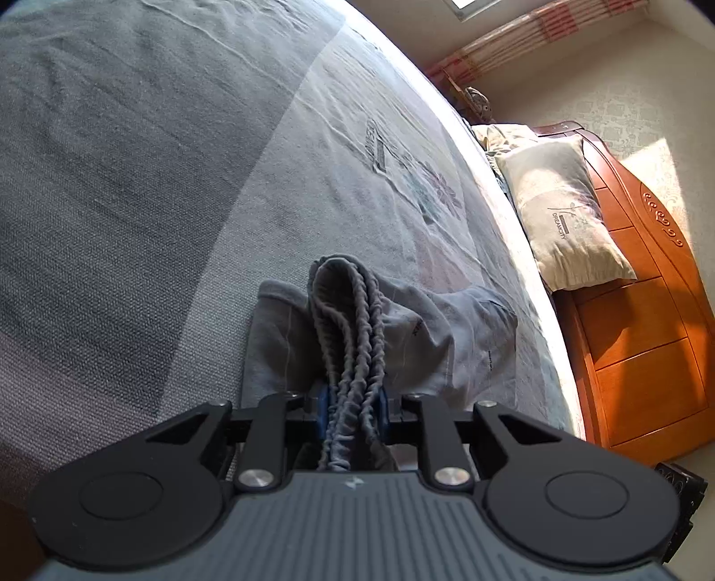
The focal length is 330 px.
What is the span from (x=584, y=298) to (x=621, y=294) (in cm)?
14.7

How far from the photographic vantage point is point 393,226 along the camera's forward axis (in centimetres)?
29.3

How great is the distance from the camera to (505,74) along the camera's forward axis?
6.237 feet

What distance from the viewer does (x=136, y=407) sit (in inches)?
3.92

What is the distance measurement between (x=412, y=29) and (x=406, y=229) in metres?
2.344

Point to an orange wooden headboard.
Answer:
(648, 322)

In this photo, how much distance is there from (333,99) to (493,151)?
125.2cm

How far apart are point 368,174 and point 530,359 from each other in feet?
1.338

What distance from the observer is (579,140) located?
1038 millimetres

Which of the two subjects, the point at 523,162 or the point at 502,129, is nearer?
the point at 523,162

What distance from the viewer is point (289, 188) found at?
0.205 m

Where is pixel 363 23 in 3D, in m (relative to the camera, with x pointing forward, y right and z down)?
(0.791, 0.030, -0.893)

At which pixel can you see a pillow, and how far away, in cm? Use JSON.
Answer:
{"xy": [568, 215], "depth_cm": 93.5}

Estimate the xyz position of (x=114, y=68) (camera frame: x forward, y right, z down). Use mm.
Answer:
(125, -146, -143)

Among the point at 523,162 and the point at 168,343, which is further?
the point at 523,162

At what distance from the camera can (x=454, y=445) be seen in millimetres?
72

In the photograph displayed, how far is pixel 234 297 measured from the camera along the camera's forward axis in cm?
15.0

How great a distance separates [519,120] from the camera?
71.67 inches

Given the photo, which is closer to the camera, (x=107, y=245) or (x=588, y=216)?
(x=107, y=245)
